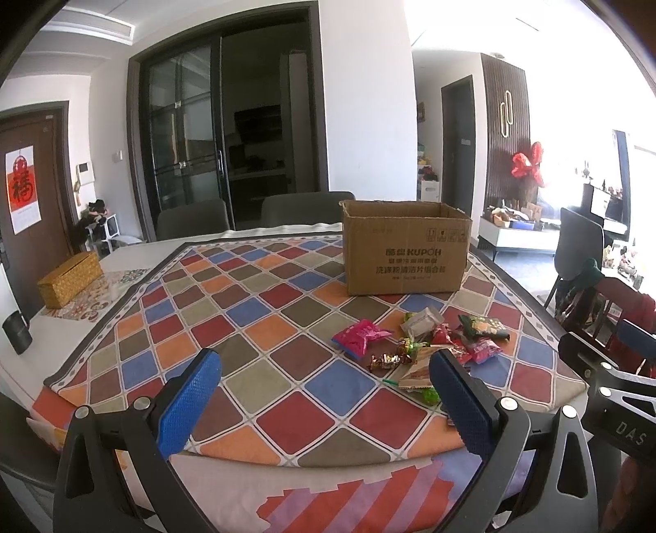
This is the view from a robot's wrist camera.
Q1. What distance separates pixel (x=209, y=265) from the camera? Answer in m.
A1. Depth: 0.639 m.

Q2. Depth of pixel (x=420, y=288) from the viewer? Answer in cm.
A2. I'd estimate 44.8 cm.

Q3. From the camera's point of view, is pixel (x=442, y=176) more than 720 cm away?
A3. no

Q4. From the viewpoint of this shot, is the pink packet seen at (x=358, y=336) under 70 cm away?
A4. yes

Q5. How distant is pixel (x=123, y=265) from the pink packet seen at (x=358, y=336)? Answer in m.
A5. I'd say 0.870 m.

